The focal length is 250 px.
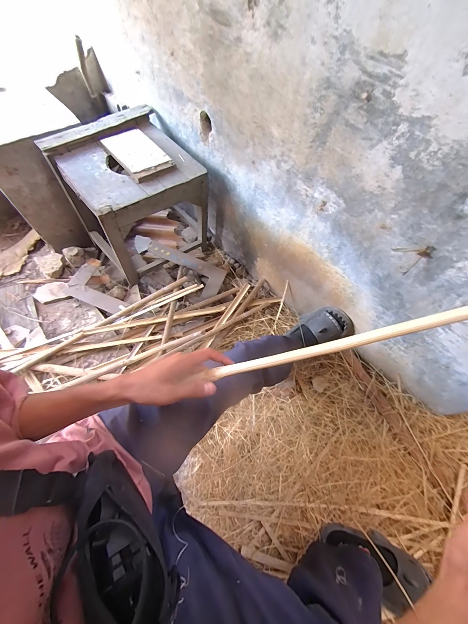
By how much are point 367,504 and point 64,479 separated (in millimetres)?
825

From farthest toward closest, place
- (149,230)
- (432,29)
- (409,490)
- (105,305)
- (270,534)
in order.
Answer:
1. (149,230)
2. (105,305)
3. (409,490)
4. (270,534)
5. (432,29)

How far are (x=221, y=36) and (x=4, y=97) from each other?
1137 millimetres

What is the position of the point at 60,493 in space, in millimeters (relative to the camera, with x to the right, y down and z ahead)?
(-202, 211, 288)

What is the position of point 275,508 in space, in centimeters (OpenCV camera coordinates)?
(12.4, 58.2, 73.4)

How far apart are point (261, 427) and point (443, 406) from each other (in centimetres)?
60.3

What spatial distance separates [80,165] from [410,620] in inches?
49.35

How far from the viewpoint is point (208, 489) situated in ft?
2.46

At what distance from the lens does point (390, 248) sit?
0.63 metres

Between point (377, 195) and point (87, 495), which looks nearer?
point (87, 495)

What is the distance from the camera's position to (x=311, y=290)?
967mm

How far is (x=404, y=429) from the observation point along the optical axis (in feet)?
2.81

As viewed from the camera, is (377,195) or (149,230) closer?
(377,195)

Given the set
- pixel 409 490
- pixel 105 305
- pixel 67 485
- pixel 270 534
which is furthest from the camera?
pixel 105 305

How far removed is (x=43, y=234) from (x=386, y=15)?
1.34 meters

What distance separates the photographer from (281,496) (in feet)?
2.46

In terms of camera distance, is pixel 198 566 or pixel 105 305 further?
pixel 105 305

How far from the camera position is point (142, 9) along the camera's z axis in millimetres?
813

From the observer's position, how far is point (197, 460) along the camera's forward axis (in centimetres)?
79.9

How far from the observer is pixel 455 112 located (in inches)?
16.45

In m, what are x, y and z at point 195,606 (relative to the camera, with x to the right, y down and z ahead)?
(-0.058, 0.446, 0.375)

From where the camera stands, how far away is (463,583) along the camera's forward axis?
220 millimetres

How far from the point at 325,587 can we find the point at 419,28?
974mm
